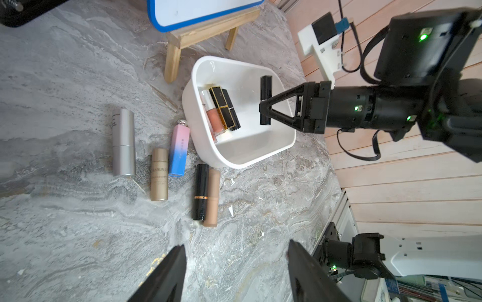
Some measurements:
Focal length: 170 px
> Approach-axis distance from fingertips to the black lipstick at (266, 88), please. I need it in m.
0.237m
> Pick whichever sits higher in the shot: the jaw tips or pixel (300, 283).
the jaw tips
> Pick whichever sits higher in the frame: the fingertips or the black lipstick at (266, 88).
the black lipstick at (266, 88)
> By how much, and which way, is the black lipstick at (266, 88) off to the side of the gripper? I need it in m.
0.050m right
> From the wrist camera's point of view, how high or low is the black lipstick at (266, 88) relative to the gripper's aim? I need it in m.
0.052m up
